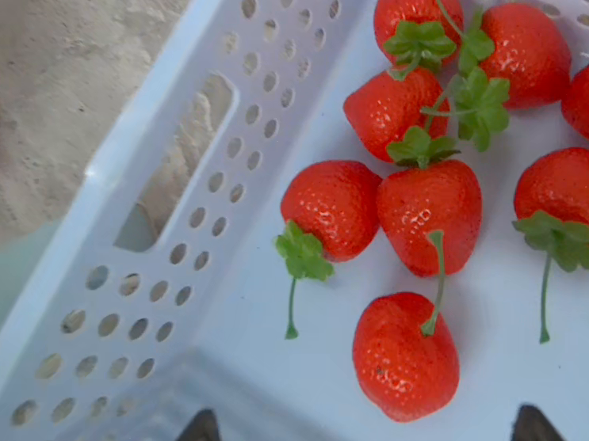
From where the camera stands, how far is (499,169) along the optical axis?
0.695 feet

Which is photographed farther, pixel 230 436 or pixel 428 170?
pixel 230 436

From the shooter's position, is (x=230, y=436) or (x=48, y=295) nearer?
(x=48, y=295)

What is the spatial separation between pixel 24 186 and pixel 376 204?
0.223 metres

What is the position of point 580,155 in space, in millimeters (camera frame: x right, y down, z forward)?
(100, -21, 173)

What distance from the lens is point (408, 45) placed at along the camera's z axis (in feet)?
0.665

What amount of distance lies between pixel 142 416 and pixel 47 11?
256 mm

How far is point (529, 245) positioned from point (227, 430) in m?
0.143

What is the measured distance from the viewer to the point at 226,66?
0.651 feet

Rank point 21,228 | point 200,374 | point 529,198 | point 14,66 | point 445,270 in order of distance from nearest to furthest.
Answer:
point 529,198
point 445,270
point 200,374
point 21,228
point 14,66

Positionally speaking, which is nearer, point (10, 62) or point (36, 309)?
point (36, 309)

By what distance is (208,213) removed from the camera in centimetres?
22.4

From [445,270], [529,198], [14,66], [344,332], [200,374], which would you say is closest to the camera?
[529,198]

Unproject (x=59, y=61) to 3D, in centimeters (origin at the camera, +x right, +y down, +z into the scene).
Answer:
(-14.3, -9.5, 34.6)

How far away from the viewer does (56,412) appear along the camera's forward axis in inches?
8.12

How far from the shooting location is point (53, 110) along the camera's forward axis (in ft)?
1.107

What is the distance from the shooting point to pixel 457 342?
0.209 metres

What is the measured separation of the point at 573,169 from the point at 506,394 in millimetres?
82

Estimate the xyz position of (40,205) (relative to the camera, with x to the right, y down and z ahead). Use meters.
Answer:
(-0.139, -0.011, 0.323)

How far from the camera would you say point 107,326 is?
21.1cm

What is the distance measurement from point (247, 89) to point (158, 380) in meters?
0.119

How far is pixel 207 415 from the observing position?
10.4 cm

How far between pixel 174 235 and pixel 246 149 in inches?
1.68
